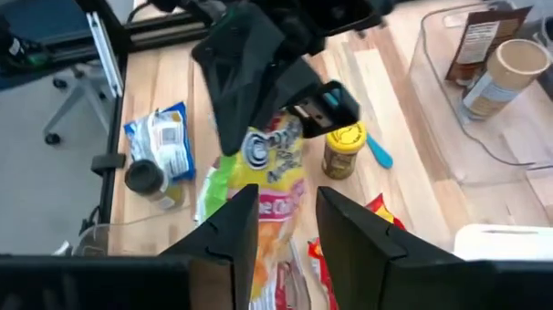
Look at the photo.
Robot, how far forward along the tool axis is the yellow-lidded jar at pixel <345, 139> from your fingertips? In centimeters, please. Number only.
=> 24.7
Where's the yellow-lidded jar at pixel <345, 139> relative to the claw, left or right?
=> right
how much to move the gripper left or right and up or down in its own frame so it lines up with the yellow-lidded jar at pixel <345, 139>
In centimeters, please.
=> 9.2 right; 6.3 down
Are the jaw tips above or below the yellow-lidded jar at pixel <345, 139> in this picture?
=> below
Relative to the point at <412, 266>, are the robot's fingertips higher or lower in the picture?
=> higher
